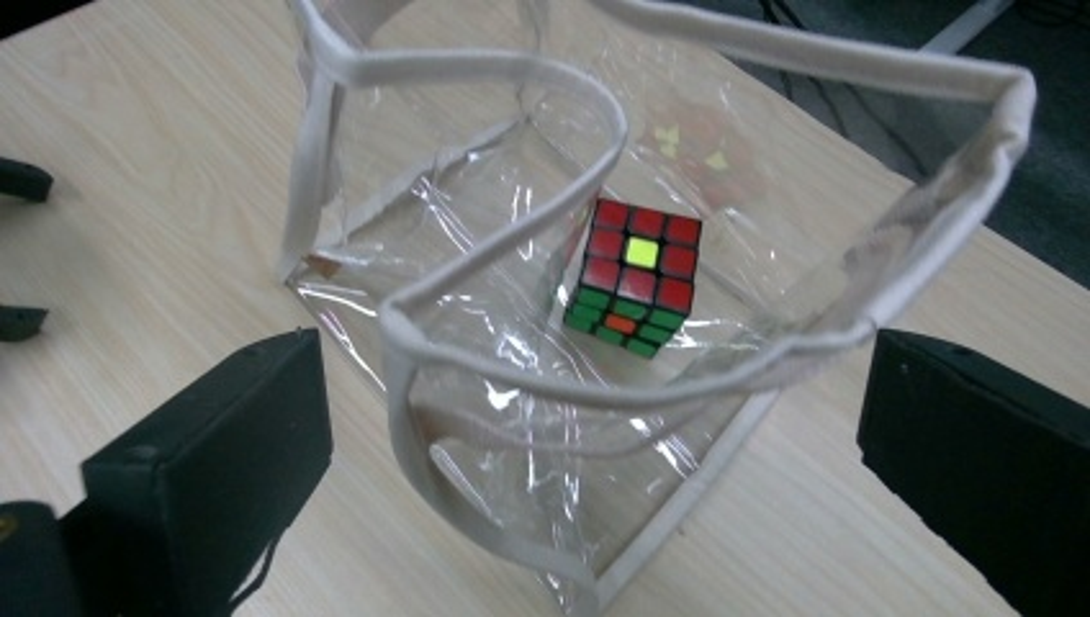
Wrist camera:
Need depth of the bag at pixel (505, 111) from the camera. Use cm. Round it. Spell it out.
forty centimetres
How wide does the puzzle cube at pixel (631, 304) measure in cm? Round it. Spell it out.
five centimetres
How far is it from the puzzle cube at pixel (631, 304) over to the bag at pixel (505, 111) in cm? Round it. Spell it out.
twenty centimetres
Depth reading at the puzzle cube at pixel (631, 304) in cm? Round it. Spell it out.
twenty-seven centimetres
